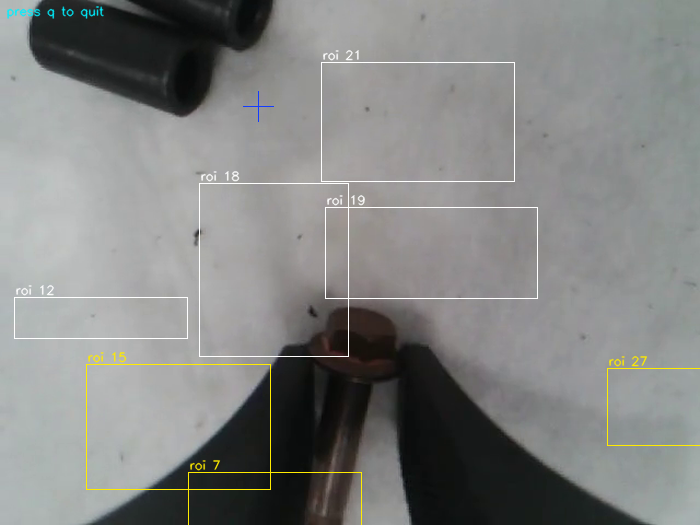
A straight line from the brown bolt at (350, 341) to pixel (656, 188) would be 68 millimeters long.
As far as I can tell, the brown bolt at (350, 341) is 109 millimeters from the camera.
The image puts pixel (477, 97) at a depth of 112 millimeters.
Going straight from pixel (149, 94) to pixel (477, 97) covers 68 millimeters.
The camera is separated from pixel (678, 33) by 104 millimeters.
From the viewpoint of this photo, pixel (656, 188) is 108 millimeters away.
